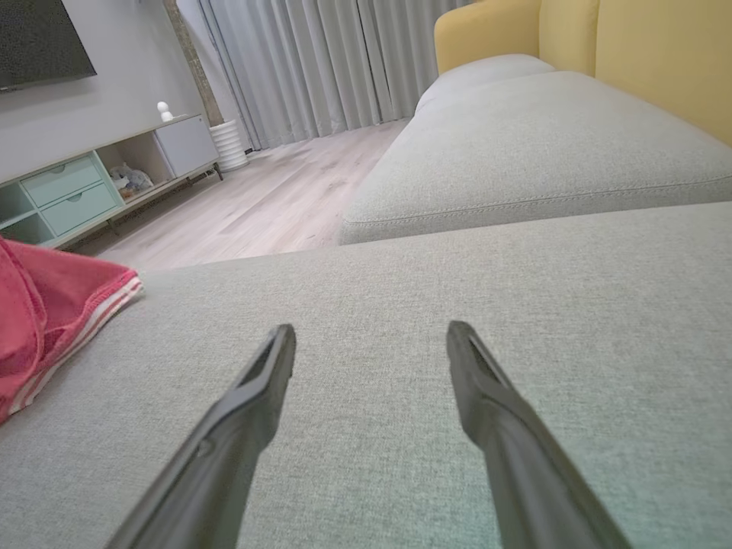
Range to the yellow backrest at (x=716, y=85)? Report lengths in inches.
22.2in.
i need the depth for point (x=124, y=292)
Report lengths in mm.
386mm.
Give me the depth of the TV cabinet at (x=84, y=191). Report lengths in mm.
1950mm.
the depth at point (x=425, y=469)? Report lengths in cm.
14.7cm.
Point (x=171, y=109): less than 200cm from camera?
No.
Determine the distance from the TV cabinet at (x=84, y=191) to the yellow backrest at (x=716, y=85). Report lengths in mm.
2424mm.
